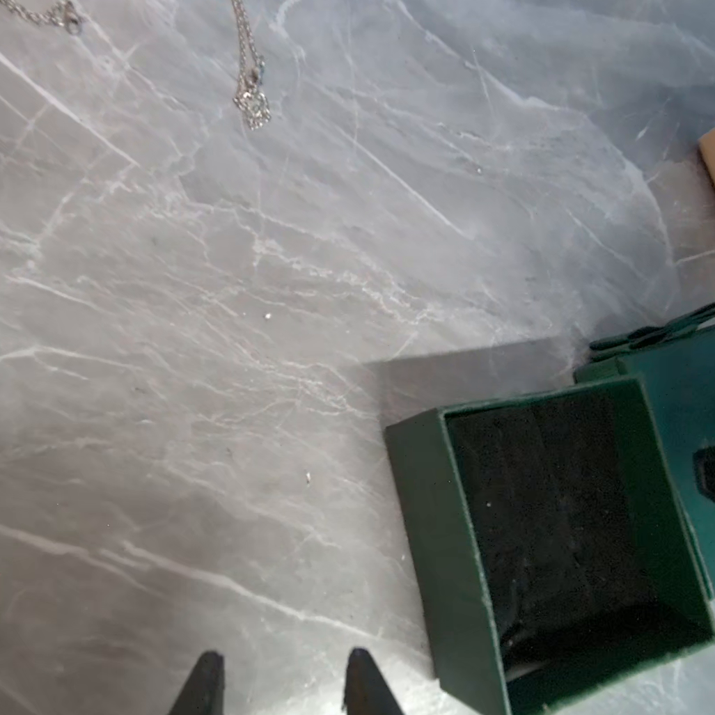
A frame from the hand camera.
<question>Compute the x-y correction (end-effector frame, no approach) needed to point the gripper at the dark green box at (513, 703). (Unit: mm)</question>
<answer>62 mm right, 38 mm down</answer>
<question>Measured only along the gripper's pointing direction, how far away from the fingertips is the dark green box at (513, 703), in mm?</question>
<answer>19 mm</answer>
